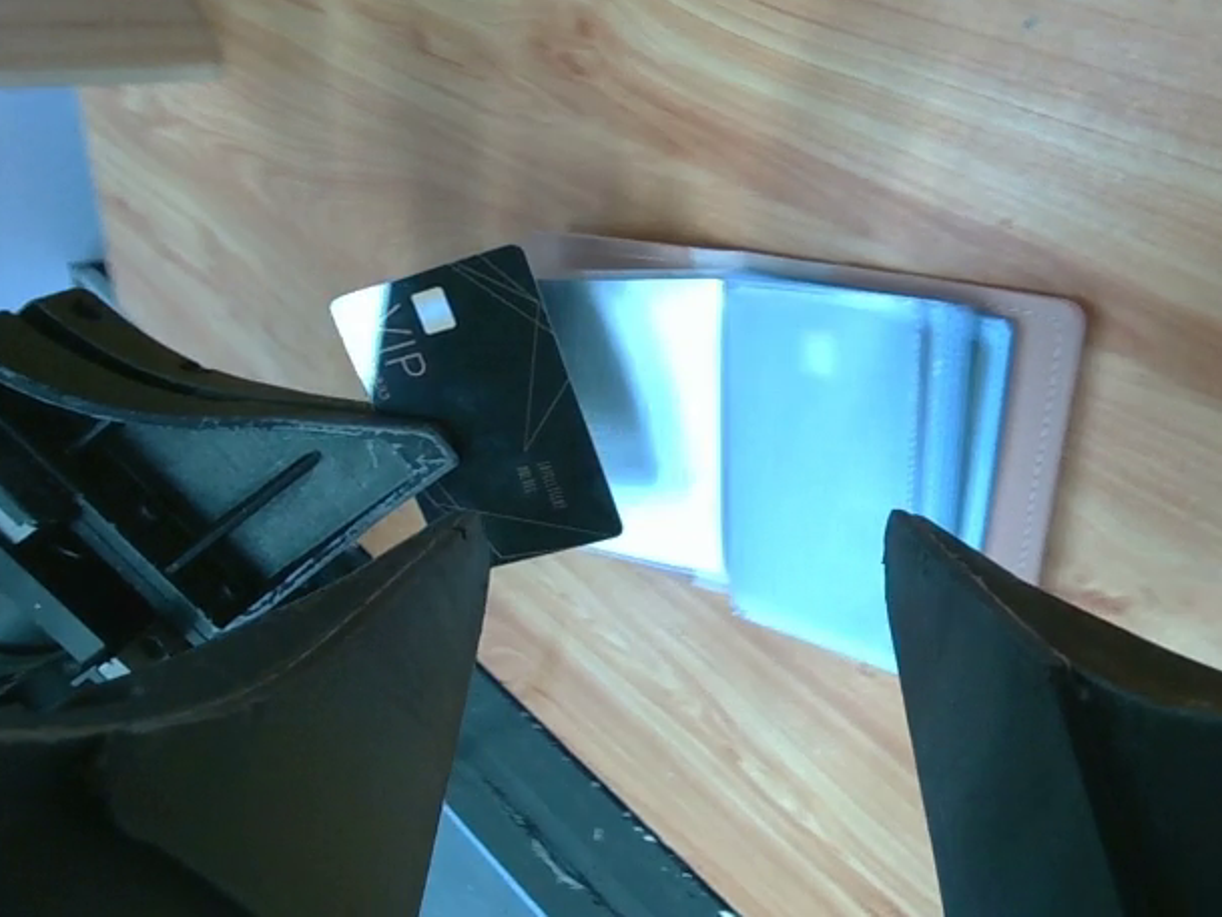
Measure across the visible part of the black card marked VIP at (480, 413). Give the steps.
Actual span: about 7.7 cm
Endpoints: (429, 272), (531, 555)
Span in the image = sqrt((531 - 429)^2 + (555 - 272)^2) = 301 px
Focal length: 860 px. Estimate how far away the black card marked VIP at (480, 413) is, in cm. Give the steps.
Depth = focal length * actual span / span in the image = 860 * 7.7 / 301 = 22.0 cm
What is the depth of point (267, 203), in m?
0.391
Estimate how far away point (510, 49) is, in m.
0.257
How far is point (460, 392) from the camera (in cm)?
22.0
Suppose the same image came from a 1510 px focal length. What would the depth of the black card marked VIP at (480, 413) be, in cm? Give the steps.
Depth = focal length * actual span / span in the image = 1510 * 7.7 / 301 = 38.6 cm
